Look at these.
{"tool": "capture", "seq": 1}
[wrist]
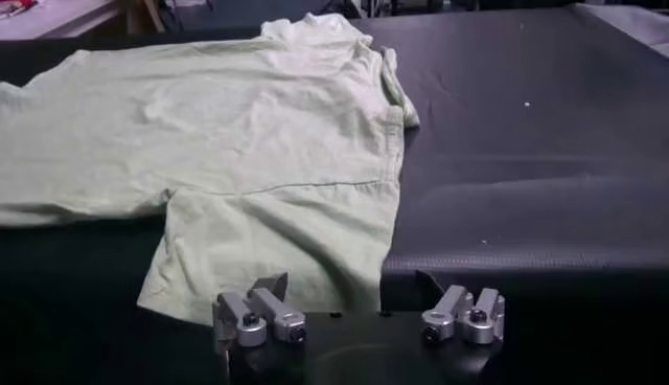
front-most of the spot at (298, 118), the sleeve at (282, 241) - The sleeve at (282, 241)
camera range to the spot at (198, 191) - 11.9 inches
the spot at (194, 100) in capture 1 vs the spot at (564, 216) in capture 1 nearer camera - The spot at (564, 216) in capture 1
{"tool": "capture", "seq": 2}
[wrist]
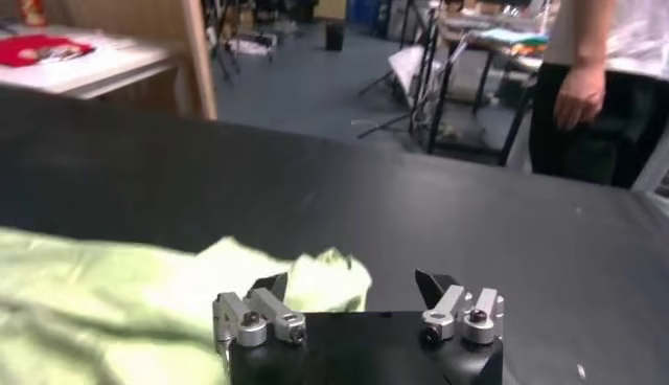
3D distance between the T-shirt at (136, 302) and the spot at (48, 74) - 33.3 inches
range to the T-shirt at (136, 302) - 11.0 inches
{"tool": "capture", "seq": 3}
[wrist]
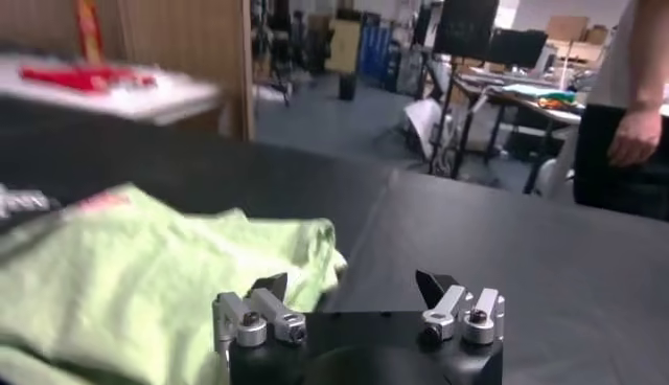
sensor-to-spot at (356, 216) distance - 16.4 inches
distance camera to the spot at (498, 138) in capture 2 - 107.1 inches
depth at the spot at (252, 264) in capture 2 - 14.1 inches
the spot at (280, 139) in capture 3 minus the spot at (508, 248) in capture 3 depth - 91.8 inches
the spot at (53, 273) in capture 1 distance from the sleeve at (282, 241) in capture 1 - 7.0 inches
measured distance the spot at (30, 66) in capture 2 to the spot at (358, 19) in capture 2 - 274.0 inches
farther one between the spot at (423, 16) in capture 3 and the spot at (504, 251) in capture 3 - The spot at (423, 16) in capture 3
